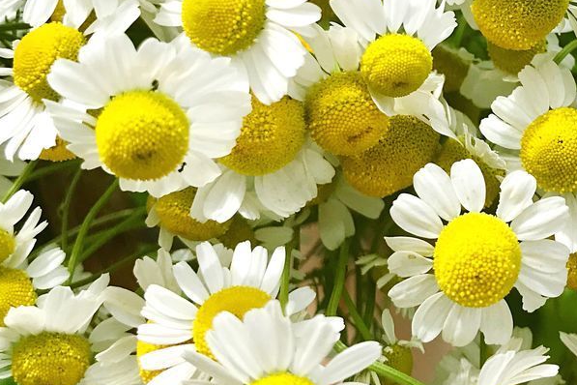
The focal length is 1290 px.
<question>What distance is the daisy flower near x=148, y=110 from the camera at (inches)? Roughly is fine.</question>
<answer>5 in</answer>
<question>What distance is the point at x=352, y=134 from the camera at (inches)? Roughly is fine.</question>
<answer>5 in</answer>
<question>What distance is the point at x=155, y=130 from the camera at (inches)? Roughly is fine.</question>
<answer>5 in</answer>
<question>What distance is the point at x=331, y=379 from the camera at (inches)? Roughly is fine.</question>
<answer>5 in</answer>
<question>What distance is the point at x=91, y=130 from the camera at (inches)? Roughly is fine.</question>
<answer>5 in</answer>
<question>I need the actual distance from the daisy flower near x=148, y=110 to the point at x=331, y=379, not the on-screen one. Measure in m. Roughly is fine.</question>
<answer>0.03 m</answer>
